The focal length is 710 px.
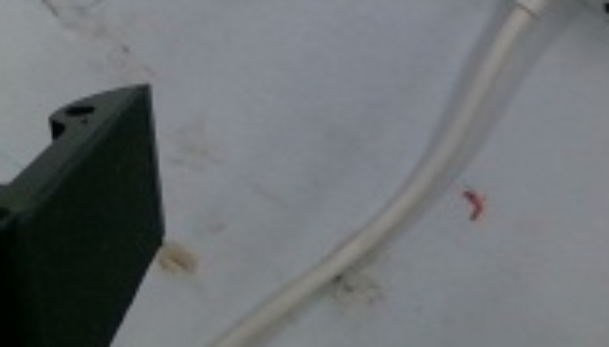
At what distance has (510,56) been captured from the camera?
0.247m

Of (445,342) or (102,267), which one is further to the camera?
(445,342)

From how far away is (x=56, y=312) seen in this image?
78 millimetres

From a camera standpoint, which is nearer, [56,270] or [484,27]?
[56,270]

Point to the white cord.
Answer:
(432, 176)

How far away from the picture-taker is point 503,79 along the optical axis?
249 mm

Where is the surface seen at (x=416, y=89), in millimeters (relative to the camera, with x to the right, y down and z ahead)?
(41, -31, 253)

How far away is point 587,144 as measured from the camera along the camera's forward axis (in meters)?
0.249

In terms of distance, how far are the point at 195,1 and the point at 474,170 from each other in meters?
0.119

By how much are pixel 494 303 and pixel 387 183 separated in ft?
0.196

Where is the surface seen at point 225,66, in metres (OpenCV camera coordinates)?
(-0.029, -0.039, 0.259)

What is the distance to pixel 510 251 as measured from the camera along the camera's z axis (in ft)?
0.843

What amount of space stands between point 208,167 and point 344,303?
0.072 meters

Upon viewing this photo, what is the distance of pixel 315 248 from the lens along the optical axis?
0.868 feet

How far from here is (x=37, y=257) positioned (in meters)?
0.074

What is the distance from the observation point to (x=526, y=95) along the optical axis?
0.249m

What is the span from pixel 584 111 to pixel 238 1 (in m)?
0.132

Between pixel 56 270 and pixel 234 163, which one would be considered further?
pixel 234 163
